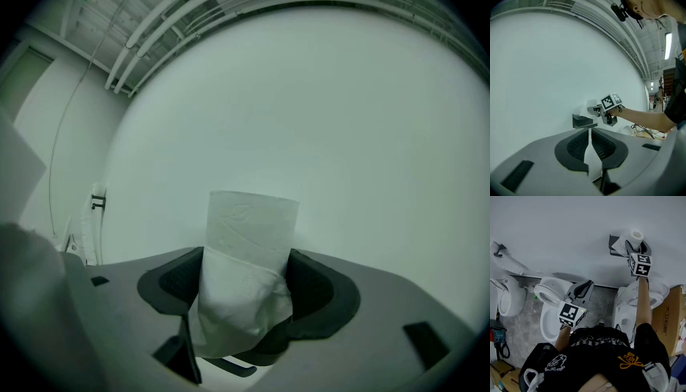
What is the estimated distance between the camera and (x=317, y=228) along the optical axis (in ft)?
0.464

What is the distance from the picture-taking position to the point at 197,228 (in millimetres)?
210

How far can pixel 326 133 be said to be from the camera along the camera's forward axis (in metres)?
0.151

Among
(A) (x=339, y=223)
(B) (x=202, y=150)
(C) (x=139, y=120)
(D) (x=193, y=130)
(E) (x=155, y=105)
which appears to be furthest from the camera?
(C) (x=139, y=120)

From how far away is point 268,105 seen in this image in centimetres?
19.5

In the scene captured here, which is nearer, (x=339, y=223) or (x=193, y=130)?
(x=339, y=223)

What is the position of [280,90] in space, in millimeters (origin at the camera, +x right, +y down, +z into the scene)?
(71, -208, 191)

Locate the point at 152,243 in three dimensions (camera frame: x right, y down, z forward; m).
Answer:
(-0.239, 0.127, 0.260)

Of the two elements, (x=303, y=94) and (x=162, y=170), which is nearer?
(x=303, y=94)

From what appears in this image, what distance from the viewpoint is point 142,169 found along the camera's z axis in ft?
1.118

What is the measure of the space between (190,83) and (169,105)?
4.62 inches

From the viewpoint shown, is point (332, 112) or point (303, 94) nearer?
point (332, 112)

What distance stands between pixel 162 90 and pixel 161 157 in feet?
1.905

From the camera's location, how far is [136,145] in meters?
0.424

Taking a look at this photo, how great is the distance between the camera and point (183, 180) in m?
0.244

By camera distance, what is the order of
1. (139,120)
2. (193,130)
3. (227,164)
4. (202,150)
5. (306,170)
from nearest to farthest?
(306,170)
(227,164)
(202,150)
(193,130)
(139,120)

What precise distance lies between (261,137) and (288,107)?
0.077 metres

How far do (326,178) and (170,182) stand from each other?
0.312 metres

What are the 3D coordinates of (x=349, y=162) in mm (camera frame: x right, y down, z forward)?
(145, -46, 135)

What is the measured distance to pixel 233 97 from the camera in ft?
0.766

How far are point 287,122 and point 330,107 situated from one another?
3.27 inches

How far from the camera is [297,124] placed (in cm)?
17.0

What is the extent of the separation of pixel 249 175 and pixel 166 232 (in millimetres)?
223
